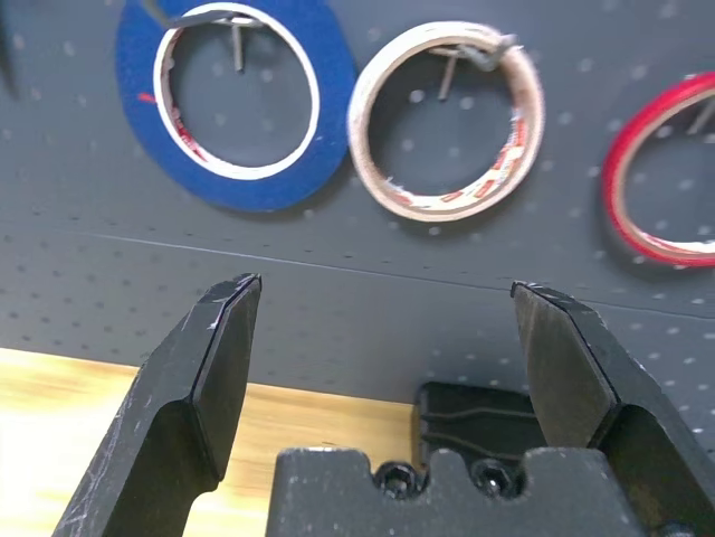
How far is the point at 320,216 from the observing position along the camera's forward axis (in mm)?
252

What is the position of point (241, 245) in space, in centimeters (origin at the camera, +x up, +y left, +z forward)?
(1.4, 6.5, 27.1)

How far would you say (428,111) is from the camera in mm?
208

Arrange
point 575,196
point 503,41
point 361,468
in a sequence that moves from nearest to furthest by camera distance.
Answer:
point 361,468
point 503,41
point 575,196

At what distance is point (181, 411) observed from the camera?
0.08 m

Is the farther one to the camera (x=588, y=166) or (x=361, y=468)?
(x=588, y=166)

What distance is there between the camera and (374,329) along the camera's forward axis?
30.1cm

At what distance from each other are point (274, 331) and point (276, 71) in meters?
0.17

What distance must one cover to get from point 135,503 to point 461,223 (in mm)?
210

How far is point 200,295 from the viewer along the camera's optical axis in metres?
0.30

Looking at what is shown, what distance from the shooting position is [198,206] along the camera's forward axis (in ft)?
0.84

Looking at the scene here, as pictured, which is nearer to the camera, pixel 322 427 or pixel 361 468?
pixel 361 468

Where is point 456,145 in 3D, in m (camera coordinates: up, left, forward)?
(0.060, -0.053, 0.216)

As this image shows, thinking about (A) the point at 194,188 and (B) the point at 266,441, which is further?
(B) the point at 266,441

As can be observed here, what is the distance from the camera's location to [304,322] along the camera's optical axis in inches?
11.96

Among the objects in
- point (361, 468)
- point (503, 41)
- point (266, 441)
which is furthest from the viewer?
point (266, 441)

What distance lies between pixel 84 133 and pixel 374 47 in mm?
162

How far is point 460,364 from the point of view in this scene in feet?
1.02

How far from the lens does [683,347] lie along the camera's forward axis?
284 millimetres

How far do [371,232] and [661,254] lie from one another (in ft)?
0.50

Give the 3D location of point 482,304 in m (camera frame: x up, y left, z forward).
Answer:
(-0.023, -0.084, 0.279)

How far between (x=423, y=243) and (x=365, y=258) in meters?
0.04

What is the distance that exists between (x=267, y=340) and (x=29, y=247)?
16.8 centimetres
